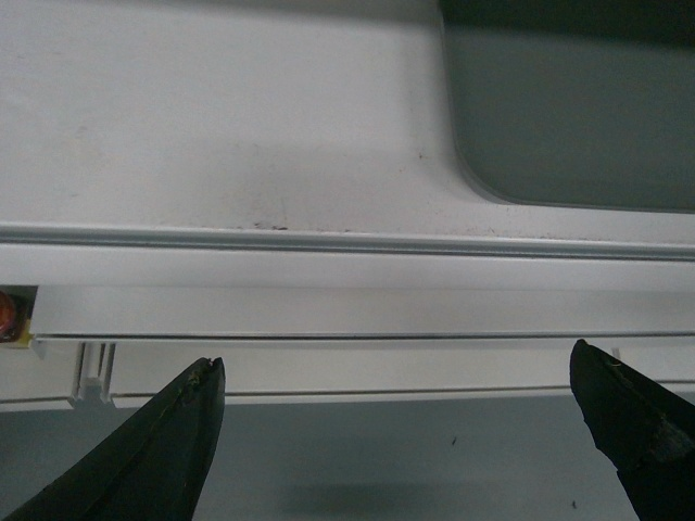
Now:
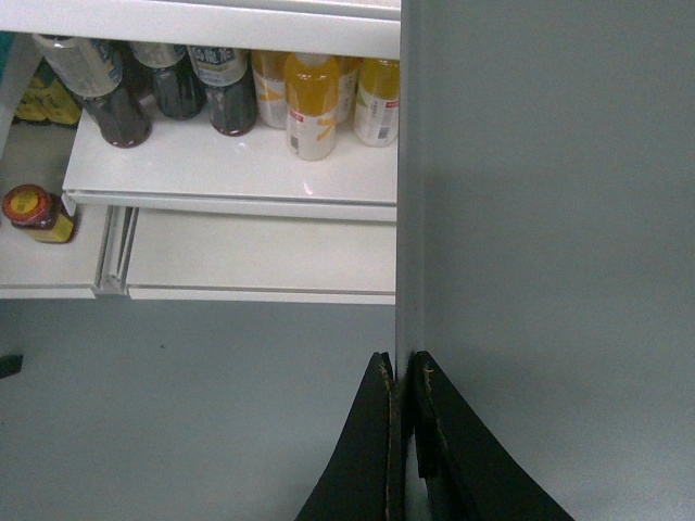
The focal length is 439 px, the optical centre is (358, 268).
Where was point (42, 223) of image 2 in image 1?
[7, 337]
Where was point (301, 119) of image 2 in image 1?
hidden
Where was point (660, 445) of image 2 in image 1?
out of view
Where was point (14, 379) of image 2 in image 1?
out of view
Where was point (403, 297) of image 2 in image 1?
moved
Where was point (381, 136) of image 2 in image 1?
hidden
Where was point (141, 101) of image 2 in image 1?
hidden
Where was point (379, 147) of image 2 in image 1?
hidden
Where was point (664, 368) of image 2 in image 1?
out of view
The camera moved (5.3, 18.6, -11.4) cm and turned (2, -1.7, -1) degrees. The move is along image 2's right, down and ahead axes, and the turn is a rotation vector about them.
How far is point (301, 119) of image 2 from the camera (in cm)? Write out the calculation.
Match in image 1: hidden, so can't triangulate
Depth by eye ≈ 52.3 cm
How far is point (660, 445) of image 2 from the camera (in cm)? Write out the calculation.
Match in image 1: out of view, so can't triangulate
Depth by eye ≈ 10.5 cm
